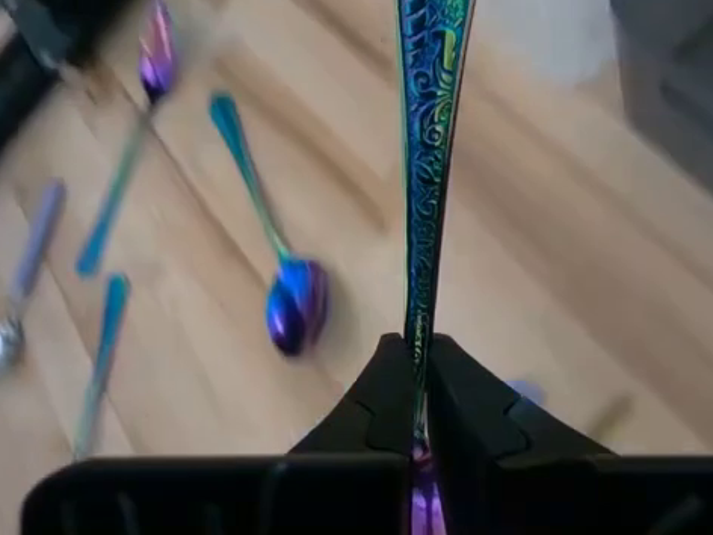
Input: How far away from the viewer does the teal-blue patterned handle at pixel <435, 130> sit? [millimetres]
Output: Approx. 91 millimetres.
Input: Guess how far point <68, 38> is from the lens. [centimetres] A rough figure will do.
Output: Approx. 41 centimetres.
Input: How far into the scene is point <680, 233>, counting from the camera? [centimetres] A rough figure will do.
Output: Approx. 21 centimetres.
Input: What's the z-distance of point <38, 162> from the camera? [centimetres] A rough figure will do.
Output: Approx. 42 centimetres.
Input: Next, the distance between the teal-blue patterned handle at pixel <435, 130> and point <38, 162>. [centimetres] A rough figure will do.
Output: Approx. 44 centimetres.
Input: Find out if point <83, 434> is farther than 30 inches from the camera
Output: Nope.
